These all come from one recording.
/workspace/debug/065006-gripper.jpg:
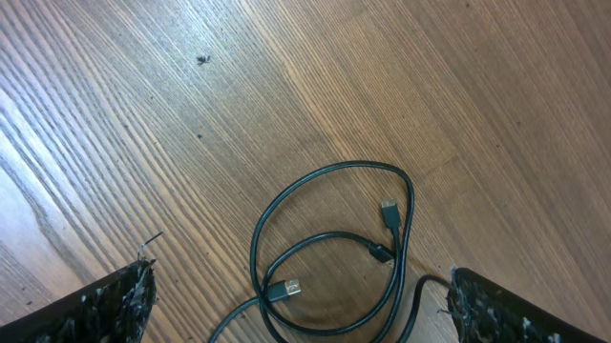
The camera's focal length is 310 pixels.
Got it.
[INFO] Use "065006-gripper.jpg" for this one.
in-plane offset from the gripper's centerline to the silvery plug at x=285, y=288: 19mm to the left, 152mm down
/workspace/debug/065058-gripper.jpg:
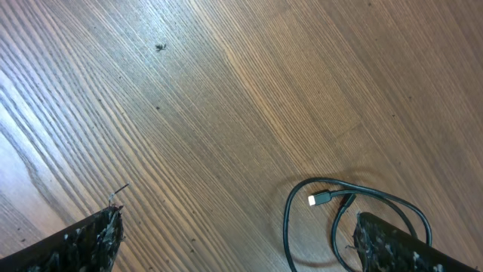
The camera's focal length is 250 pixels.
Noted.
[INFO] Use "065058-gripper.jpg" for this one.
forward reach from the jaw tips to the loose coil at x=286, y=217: 155mm
